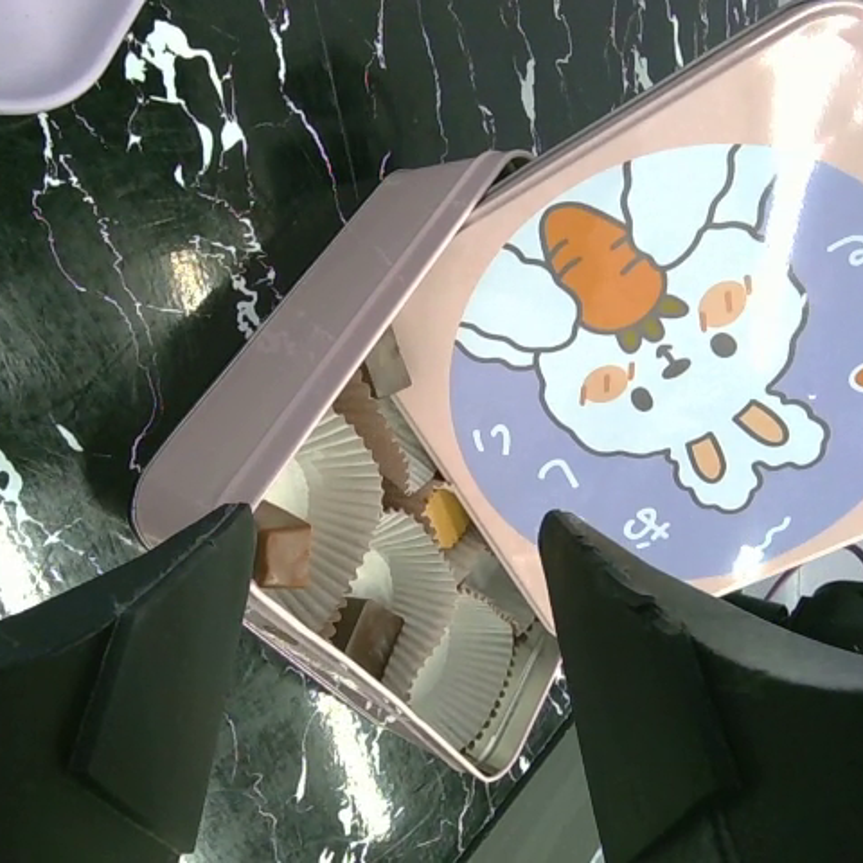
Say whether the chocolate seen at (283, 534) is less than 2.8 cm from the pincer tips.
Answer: nope
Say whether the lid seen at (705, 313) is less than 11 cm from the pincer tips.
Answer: nope
